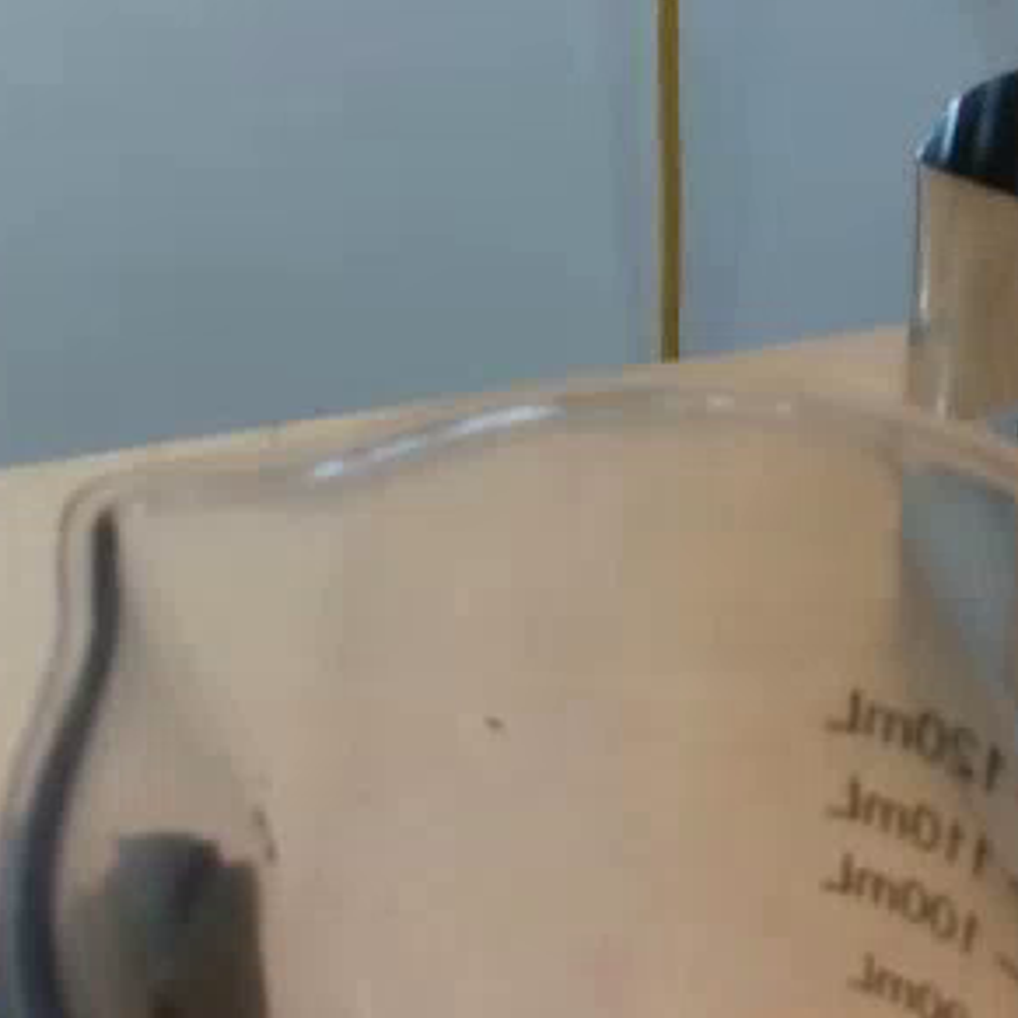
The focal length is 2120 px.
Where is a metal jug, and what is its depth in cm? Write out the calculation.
Location: (974, 267)
Edge pixels: (971, 417), (980, 81)
Span in pixels = √((980 − 971)² + (417 − 81)²) = 336 px
Physical span ≈ 7.6 cm
Distance from the camera = focal length × physical span / span in pixels = 2120 × 7.6 / 336 = 48.0 cm
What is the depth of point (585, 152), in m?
0.95
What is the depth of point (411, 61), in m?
0.91
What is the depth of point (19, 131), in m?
0.89
